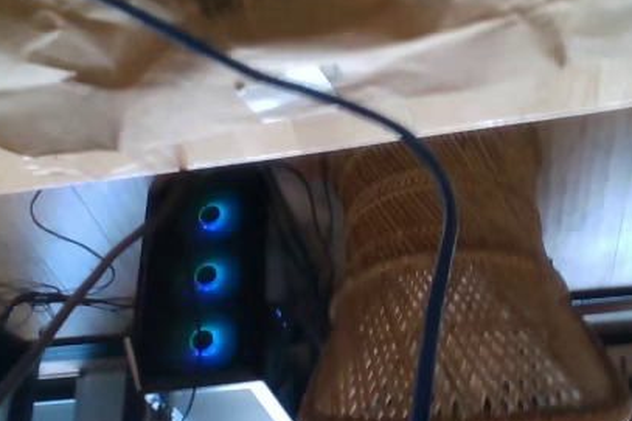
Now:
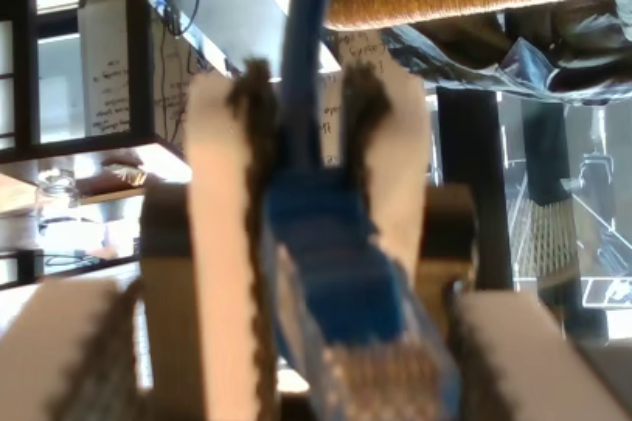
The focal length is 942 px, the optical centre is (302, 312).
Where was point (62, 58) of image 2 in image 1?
[55, 419]
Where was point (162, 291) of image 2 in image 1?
moved
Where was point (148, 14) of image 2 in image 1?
[143, 401]
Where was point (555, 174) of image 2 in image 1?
out of view
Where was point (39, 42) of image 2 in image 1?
[35, 405]
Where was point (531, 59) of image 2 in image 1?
out of view
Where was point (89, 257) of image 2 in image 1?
out of view
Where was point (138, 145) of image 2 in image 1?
out of view
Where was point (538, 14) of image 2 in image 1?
out of view
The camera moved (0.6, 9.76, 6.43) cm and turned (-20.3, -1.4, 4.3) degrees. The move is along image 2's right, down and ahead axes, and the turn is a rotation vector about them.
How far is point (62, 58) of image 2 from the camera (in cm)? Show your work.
In image 1: (55, 419)
Lens distortion: small
Corrected for the turn = (55, 419) rotated by (20.3, 1.4, -4.3) degrees = (71, 99)
Shift in y = 99 - 58 = 41 px
Pixels from centre = 99 - 312 = -213 px
Depth = (focal length · move down - pixels from centre · move ahead) / shift = (942 · 9.76 - (-213) · 6.43) / 41 = (9193.92 - (-1369.59)) / 41 = 10563.51 / 41 = 257.6 cm
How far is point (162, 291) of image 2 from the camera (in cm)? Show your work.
In image 1: it moved, so can't triangulate
Depth ≈ 10.4 cm
